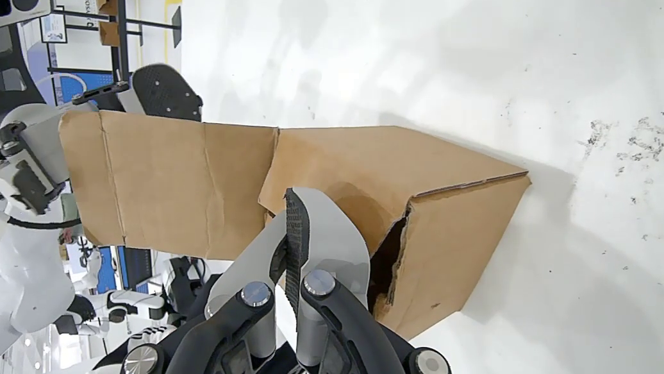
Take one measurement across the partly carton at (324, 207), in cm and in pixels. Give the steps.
Actual size ≈ 22.3 cm
Edge pixels: (60, 127), (489, 258)
Apparent size = √((489 - 60)² + (258 - 127)²) = 449 px
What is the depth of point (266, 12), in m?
0.290
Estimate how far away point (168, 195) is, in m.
0.174
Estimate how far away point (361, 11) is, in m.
0.194
